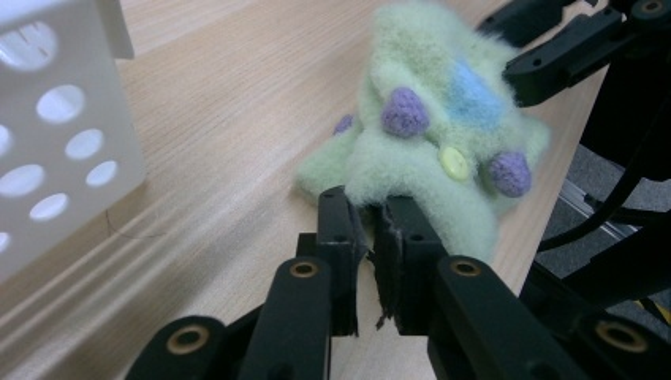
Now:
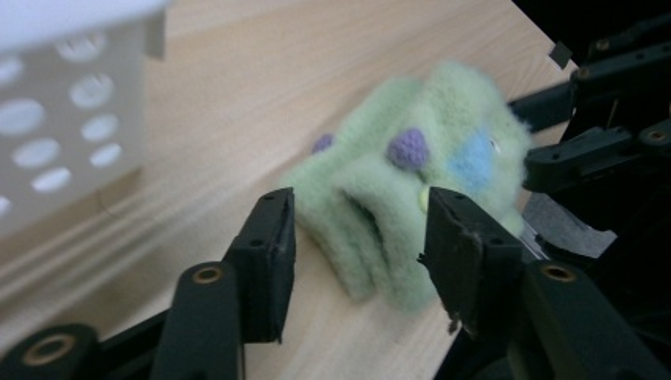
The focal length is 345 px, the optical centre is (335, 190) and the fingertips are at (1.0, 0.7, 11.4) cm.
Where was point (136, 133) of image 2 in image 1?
[130, 146]
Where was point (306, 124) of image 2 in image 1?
[313, 110]
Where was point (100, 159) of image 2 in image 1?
[97, 178]
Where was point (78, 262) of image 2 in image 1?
[94, 288]
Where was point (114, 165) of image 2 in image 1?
[115, 183]
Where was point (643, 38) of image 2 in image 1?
out of view
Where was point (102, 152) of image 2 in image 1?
[96, 171]
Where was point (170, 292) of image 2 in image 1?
[191, 305]
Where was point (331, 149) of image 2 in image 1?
[350, 129]
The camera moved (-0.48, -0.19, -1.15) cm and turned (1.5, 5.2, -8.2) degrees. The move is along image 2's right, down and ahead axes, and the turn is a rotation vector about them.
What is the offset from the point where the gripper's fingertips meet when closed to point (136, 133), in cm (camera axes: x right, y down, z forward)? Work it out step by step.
Match in image 1: (130, 146)
Lens distortion: small
With the camera's turn undone = (130, 146) rotated by (-1.5, -5.2, 8.2) degrees = (95, 120)
Parallax in x = 95 - 136 = -41 px
Pixels from centre = 95 - 335 = -240 px
Depth = (focal length * move right - pixels from centre * move ahead) / parallax = (345 * (-0.48) - (-240) * (-1.15)) / (-41) = (-165.6 - 276) / (-41) = -441.6 / (-41) = 10.8 cm
Right of the camera = (x - centre x) * depth / focal length = (136 - 335) * 10.8 / 345 = -6.2 cm
Down from the camera = (y - centre y) * depth / focal length = (133 - 190) * 10.8 / 345 = -1.8 cm
From the fingertips = (right, down, depth) - fingertips = (-6.2, -1.8, 10.8) - (1.0, 0.7, 11.4) = (-7.2, -2.5, -0.6) cm
Between the fingers? no
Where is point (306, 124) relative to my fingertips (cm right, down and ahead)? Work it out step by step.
Match in image 1: (313, 110)
Lens distortion: small
With the camera's turn undone = (313, 110) rotated by (-1.5, -5.2, 8.2) degrees = (293, 114)
Parallax in x = 293 - 306 = -13 px
Pixels from centre = 293 - 335 = -42 px
Depth = (focal length * move right - pixels from centre * move ahead) / parallax = (345 * (-0.48) - (-42) * (-1.15)) / (-13) = (-165.6 - 48.3) / (-13) = -213.9 / (-13) = 16.5 cm
Right of the camera = (x - centre x) * depth / focal length = (306 - 335) * 16.5 / 345 = -1.4 cm
Down from the camera = (y - centre y) * depth / focal length = (124 - 190) * 16.5 / 345 = -3.2 cm
From the fingertips = (right, down, depth) - fingertips = (-1.4, -3.2, 16.5) - (1.0, 0.7, 11.4) = (-2.4, -3.9, 5.1) cm
Between the fingers? no
